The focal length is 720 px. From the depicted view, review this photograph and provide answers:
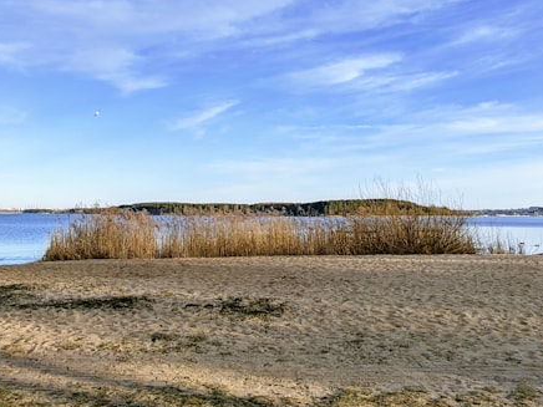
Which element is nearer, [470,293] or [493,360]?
[493,360]

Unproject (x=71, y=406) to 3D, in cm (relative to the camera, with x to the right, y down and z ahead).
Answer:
(-135, 135, 516)

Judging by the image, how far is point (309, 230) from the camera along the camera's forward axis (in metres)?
18.0

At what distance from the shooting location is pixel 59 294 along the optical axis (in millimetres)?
10777

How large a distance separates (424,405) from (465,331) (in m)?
2.99

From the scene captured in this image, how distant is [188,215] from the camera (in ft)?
60.1

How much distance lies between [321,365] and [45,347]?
8.81 ft

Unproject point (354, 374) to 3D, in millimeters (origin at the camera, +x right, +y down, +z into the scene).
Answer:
(692, 1396, 6285)

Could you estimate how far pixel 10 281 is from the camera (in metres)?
12.4

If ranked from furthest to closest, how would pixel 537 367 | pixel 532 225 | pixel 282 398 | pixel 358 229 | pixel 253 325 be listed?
pixel 532 225 > pixel 358 229 > pixel 253 325 > pixel 537 367 > pixel 282 398

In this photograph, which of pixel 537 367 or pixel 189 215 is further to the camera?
pixel 189 215

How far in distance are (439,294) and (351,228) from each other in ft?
24.5

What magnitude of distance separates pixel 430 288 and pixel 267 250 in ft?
23.4

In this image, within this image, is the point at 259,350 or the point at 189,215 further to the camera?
the point at 189,215

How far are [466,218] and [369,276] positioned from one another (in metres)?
6.81

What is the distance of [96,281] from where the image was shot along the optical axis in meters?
12.3

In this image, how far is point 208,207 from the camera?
66.7 feet

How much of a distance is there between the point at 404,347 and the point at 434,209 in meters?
11.3

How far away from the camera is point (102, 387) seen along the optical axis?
569 centimetres

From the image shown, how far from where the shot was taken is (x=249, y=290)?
11.1 m

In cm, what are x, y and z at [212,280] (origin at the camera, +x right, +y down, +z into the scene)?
(-98, 125, 1234)

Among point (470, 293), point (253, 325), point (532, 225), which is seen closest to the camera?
point (253, 325)

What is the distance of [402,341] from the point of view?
7.64 m
